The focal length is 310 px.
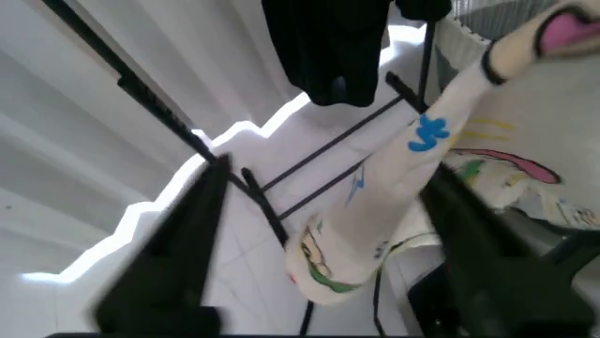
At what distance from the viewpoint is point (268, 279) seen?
3.441ft

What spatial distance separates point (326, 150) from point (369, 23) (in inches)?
24.75

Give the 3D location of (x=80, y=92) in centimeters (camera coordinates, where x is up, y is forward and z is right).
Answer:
(22.8, 88.8, -63.0)

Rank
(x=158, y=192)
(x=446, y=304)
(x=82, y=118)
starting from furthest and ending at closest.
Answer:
(x=158, y=192), (x=82, y=118), (x=446, y=304)

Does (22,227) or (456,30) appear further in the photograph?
(22,227)

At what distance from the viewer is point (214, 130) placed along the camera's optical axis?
4.078 ft

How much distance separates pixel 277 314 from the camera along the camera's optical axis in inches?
39.16

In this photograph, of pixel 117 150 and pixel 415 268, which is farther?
pixel 117 150

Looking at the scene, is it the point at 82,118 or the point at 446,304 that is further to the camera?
the point at 82,118

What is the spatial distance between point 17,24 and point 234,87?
57.8 cm

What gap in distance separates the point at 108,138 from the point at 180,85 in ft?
1.008

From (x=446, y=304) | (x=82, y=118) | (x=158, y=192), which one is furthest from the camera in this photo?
(x=158, y=192)

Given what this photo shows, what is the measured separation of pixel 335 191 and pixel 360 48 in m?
0.563

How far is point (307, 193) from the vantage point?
3.779 feet

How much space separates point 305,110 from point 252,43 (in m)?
0.396

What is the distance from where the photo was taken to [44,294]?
120.1cm

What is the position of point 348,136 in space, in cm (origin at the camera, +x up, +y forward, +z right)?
(13.4, 121.0, 20.8)

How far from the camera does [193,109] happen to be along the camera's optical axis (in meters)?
1.109

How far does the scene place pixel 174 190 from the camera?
1288mm

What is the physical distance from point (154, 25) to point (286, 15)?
40.9 cm

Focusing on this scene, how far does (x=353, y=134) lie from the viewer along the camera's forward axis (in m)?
1.206

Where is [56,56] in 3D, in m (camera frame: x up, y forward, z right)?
(0.299, 0.798, -0.629)

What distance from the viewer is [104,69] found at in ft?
2.881
